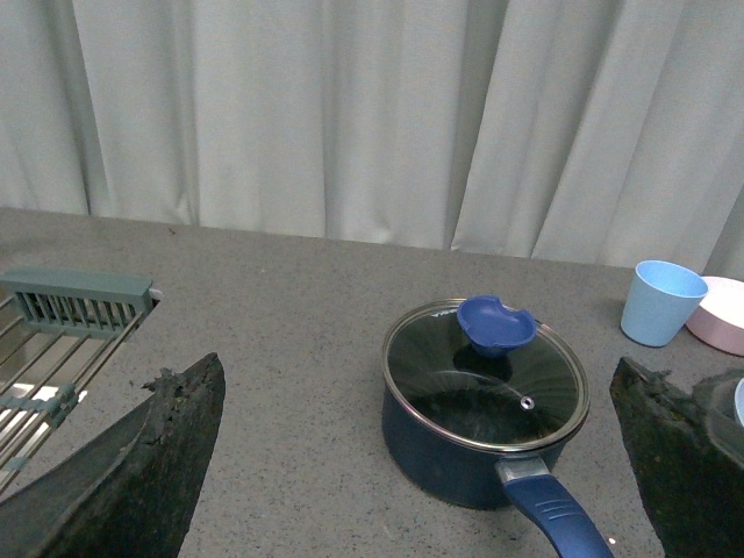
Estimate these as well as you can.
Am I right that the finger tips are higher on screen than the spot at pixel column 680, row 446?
yes
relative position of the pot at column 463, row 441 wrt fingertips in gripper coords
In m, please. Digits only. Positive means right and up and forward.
0.054, -0.187, 0.146
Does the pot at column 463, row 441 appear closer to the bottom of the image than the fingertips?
yes
